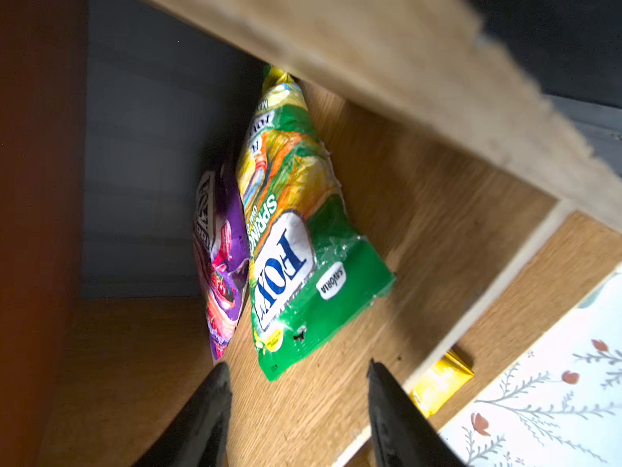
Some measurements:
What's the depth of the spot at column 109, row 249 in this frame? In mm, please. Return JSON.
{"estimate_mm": 282}
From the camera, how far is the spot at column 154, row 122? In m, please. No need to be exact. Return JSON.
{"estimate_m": 0.24}
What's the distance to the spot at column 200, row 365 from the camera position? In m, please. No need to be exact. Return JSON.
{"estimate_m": 0.29}
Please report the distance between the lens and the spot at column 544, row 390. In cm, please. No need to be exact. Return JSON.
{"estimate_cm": 20}
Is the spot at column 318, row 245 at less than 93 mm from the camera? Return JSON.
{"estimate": false}
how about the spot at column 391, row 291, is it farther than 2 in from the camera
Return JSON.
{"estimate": true}
